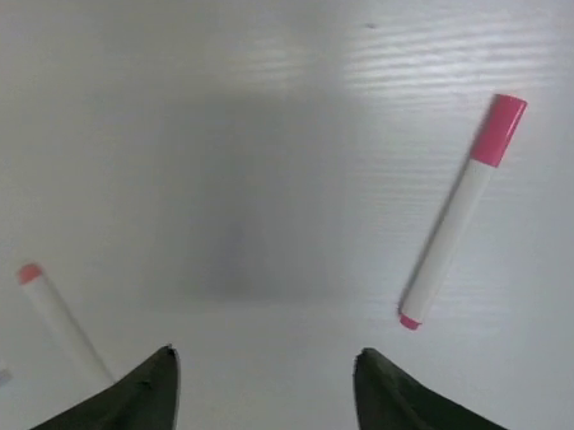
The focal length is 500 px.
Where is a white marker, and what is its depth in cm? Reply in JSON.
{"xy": [508, 108], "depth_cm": 22.4}
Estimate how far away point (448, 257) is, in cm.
25.9
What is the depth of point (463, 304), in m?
0.270
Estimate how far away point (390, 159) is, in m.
0.240
